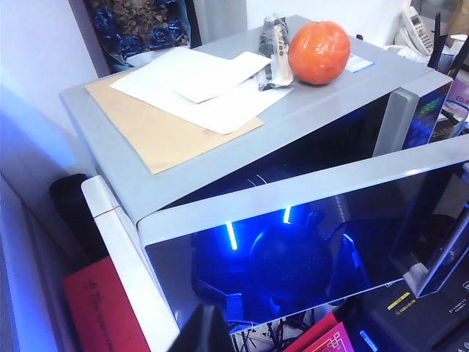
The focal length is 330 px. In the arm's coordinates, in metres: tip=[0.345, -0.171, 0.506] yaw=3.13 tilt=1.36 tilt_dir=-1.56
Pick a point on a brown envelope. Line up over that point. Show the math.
Brown envelope: at (165, 139)
Where the gripper would land: below the picture
Error right in the picture ≈ -0.092 m
Error up in the picture ≈ 0.264 m
Picture right, in the arm's axes = (cos(yaw), sin(yaw)) = (cos(3.13), sin(3.13)) = (-1.000, 0.012)
Picture up, in the arm's axes = (-sin(yaw), cos(yaw)) = (-0.012, -1.000)
Move = error right * picture right + error up * picture up = -0.092 * (-1.000, 0.012) + 0.264 * (-0.012, -1.000) = (0.089, -0.265) m
Goal = tip + move = (0.345, -0.171) + (0.089, -0.265) = (0.434, -0.436) m
Distance to move = sqrt(0.089^2 + (-0.265)^2) = 0.280 m
Already lined up (within 0.02 m)? 0.280 >= 0.02, so no
